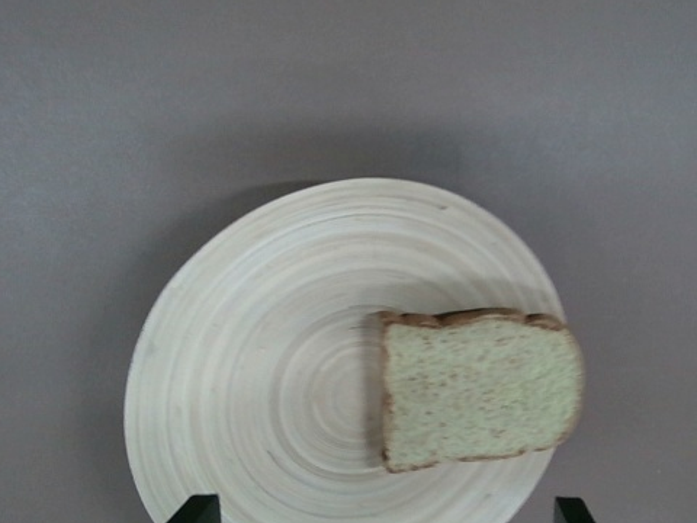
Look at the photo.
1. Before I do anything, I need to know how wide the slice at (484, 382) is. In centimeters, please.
roughly 14.1 centimeters
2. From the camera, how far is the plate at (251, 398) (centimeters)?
It's about 36.7 centimeters away.
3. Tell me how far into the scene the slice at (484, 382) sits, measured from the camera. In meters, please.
It's about 0.396 meters away.
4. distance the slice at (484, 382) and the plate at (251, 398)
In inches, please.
That's roughly 6.2 inches.
